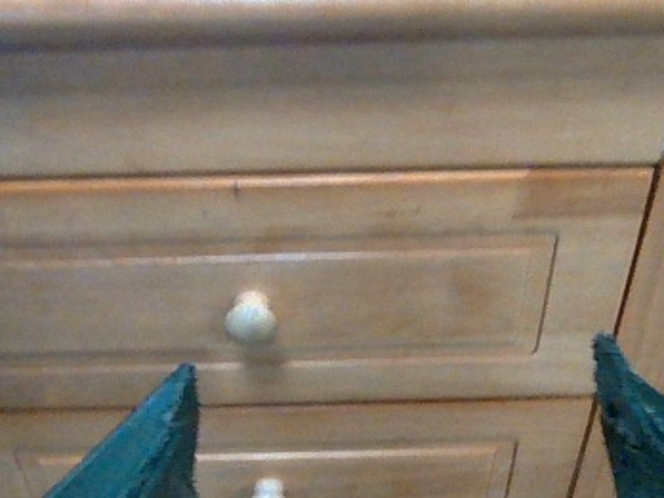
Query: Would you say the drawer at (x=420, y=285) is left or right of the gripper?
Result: right
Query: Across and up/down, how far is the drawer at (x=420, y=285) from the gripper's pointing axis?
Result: right 38 mm / down 145 mm
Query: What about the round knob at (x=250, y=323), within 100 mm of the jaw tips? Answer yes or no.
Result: no
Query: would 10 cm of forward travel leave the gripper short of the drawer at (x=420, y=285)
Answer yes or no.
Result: yes
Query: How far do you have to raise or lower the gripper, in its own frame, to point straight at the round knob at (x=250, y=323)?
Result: down 157 mm
